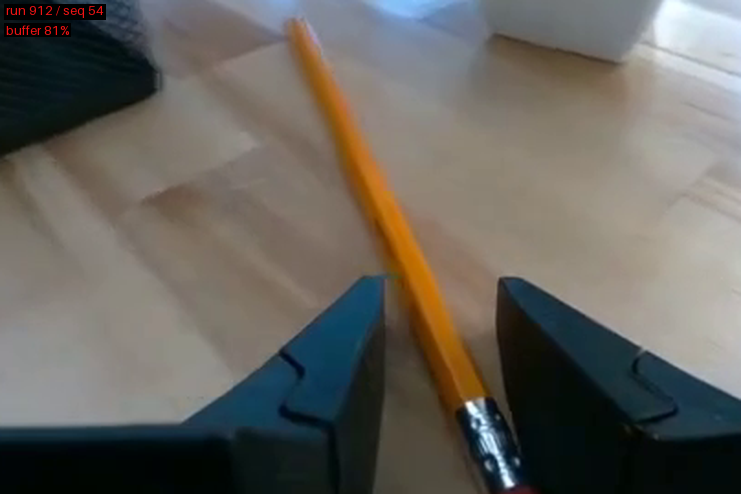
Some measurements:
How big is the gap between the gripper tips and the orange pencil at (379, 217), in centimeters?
3.5 centimeters
